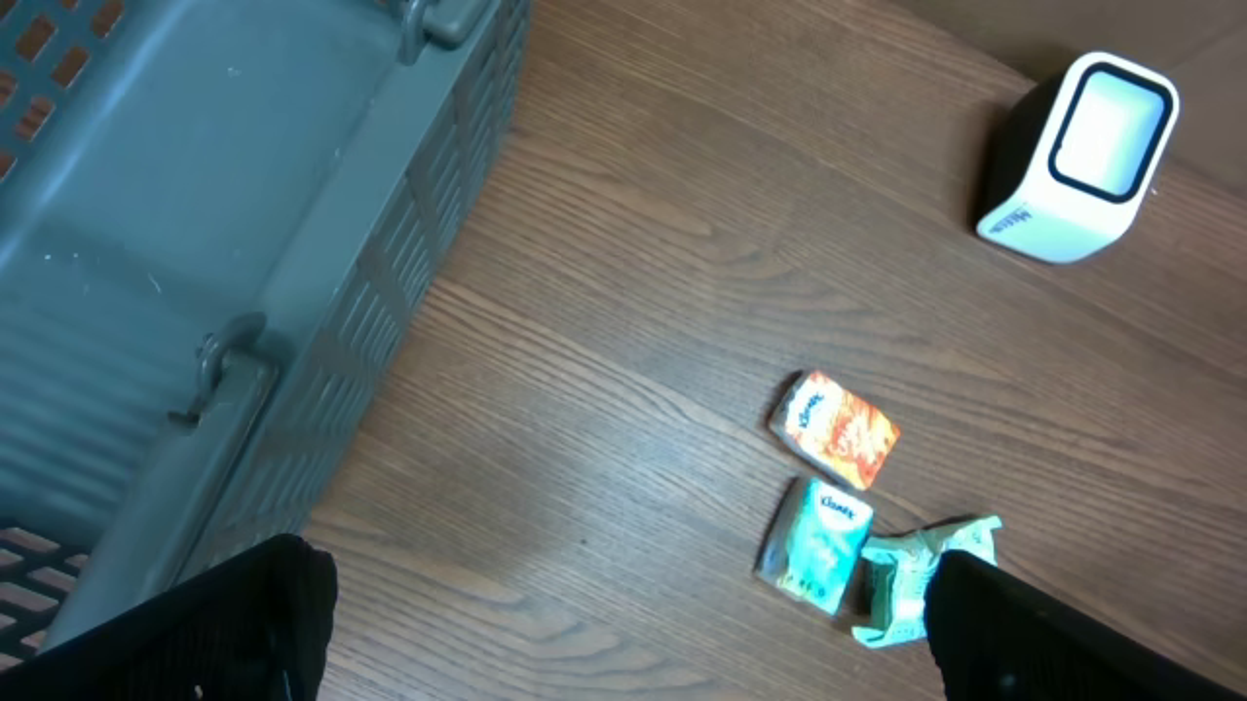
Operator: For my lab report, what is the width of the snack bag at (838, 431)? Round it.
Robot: 5 centimeters
